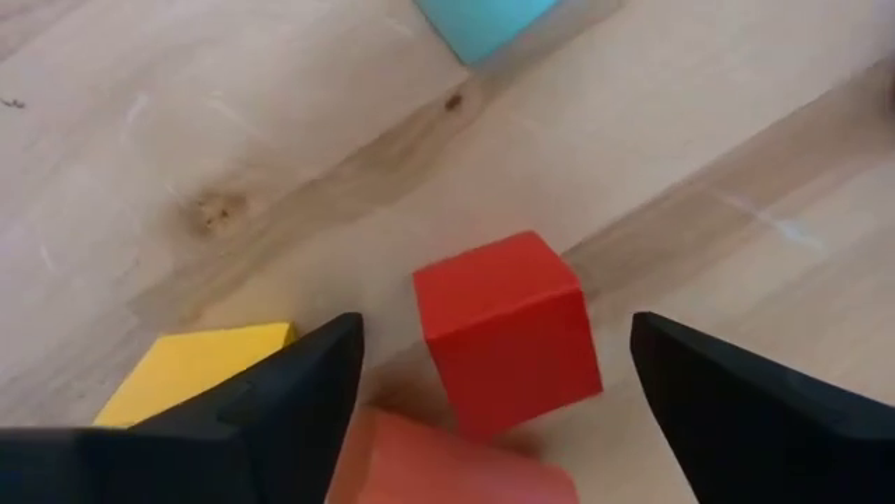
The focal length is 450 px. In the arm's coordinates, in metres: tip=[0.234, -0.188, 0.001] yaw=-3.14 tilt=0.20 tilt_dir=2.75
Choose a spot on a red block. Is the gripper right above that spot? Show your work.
Red block: pixel (498, 294)
Spot straight below the gripper: (493, 335)
Gap right in the image ≈ -0.004 m
Gap up in the image ≈ 0.020 m
Image right, in the arm's axes = (cos(yaw), sin(yaw)) = (cos(-3.14), sin(-3.14)) = (-1.000, -0.002)
Image up, in the arm's axes = (-sin(yaw), cos(yaw)) = (0.002, -1.000)
Move = gap right · image right + gap up · image up = -0.004 · (-1.000, -0.002) + 0.020 · (0.002, -1.000) = (0.004, -0.020) m
Goal = tip + move = (0.234, -0.188) + (0.004, -0.020) = (0.238, -0.208) m
Length of the move = √(0.004² + (-0.020)²) = 0.02040 m
Lined up (within 0.02 m)? 0.02040 ≥ 0.02, so no
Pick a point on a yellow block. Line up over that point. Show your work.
Yellow block: pixel (190, 361)
Spot straight below the gripper: (493, 335)
Gap right in the image ≈ -0.066 m
Gap up in the image ≈ 0.003 m
Image right, in the arm's axes = (cos(yaw), sin(yaw)) = (cos(-3.14), sin(-3.14)) = (-1.000, -0.002)
Image up, in the arm's axes = (-sin(yaw), cos(yaw)) = (0.002, -1.000)
Move = gap right · image right + gap up · image up = -0.066 · (-1.000, -0.002) + 0.003 · (0.002, -1.000) = (0.066, -0.003) m
Goal = tip + move = (0.234, -0.188) + (0.066, -0.003) = (0.300, -0.191) m
Length of the move = √(0.066² + (-0.003)²) = 0.066 m
Already lined up (within 0.02 m)? 0.066 ≥ 0.02, so no
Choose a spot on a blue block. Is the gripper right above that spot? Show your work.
Blue block: pixel (477, 23)
Spot straight below the gripper: (493, 335)
Gap right in the image ≈ -0.006 m
Gap up in the image ≈ 0.067 m
Image right, in the arm's axes = (cos(yaw), sin(yaw)) = (cos(-3.14), sin(-3.14)) = (-1.000, -0.002)
Image up, in the arm's axes = (-sin(yaw), cos(yaw)) = (0.002, -1.000)
Move = gap right · image right + gap up · image up = -0.006 · (-1.000, -0.002) + 0.067 · (0.002, -1.000) = (0.006, -0.067) m
Goal = tip + move = (0.234, -0.188) + (0.006, -0.067) = (0.240, -0.255) m
Length of the move = √(0.006² + (-0.067)²) = 0.067 m
Lined up (within 0.02 m)? 0.067 ≥ 0.02, so no
